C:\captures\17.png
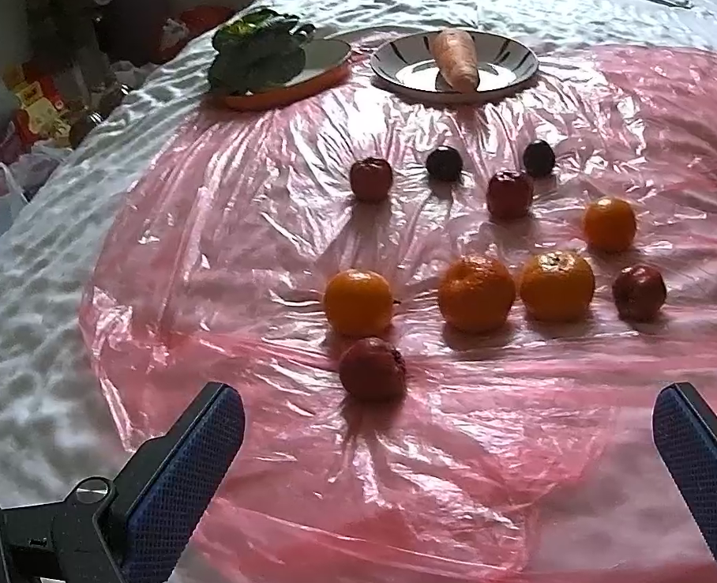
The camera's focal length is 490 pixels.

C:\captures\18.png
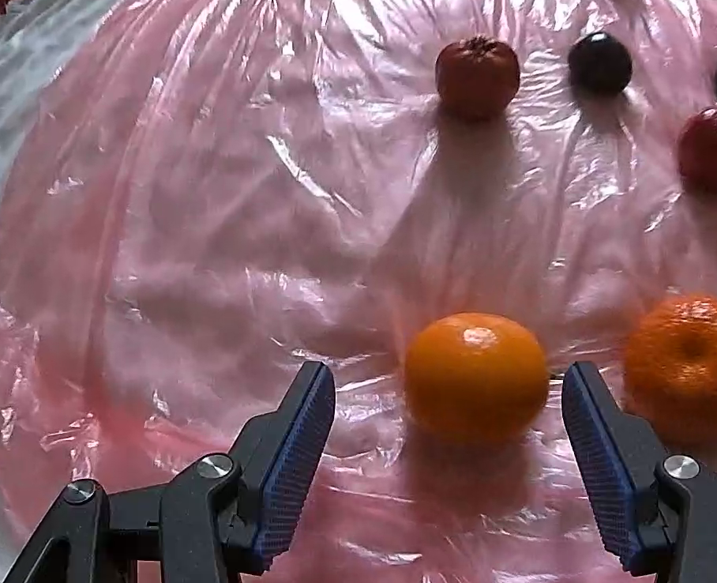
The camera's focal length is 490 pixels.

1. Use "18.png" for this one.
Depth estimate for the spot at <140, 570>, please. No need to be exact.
12 cm
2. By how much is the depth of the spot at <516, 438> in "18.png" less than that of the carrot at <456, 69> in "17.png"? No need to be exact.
29 cm
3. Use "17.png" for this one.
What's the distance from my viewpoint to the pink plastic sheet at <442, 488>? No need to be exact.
19 cm
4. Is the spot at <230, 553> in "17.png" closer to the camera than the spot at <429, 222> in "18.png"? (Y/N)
N
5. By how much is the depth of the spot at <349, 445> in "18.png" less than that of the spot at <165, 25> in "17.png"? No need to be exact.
150 cm
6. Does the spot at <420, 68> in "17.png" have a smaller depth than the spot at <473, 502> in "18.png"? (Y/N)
N
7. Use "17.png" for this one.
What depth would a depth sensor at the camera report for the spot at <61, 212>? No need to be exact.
40 cm
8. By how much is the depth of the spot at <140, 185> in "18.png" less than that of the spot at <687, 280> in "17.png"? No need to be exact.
8 cm
